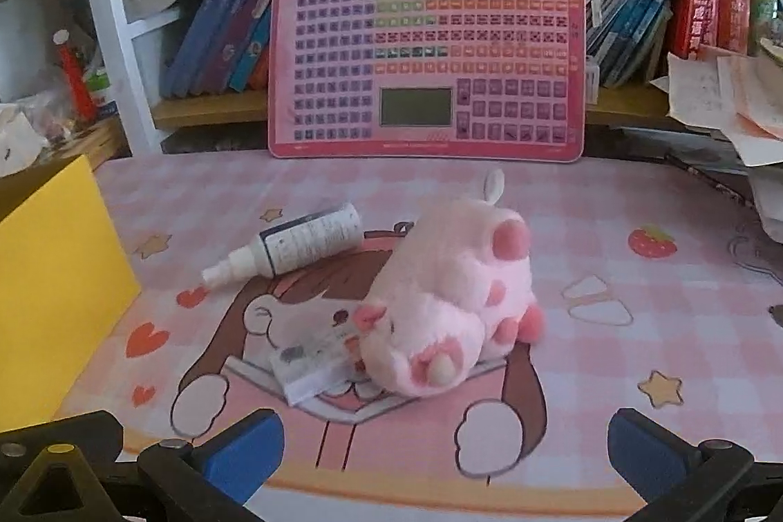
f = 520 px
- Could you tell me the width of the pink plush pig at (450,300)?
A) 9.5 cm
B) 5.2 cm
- A) 9.5 cm
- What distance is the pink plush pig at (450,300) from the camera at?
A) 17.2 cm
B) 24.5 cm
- B) 24.5 cm
